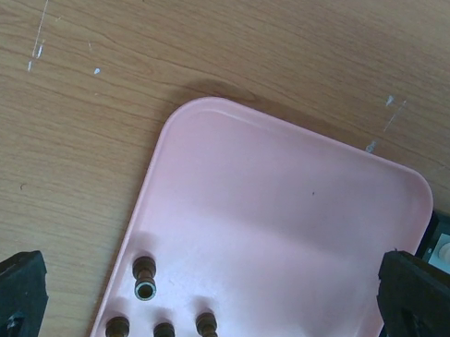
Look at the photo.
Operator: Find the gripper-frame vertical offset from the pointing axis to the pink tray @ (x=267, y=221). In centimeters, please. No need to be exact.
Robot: down: 9 centimeters
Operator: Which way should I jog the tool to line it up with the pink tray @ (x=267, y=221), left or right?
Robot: right
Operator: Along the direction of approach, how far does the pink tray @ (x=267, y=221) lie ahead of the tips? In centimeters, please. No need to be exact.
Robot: 15 centimeters
